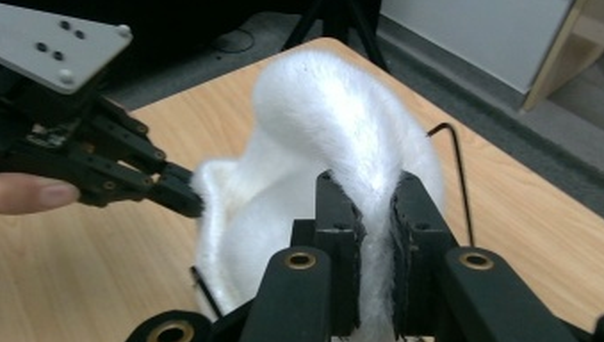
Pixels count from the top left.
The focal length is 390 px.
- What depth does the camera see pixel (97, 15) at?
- Depth: 136 centimeters.
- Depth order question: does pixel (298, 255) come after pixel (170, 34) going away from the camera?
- No
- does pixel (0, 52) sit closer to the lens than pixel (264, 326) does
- No
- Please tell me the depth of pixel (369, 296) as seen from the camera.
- 9 centimeters, roughly.
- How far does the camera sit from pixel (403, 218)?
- Roughly 8 centimeters.
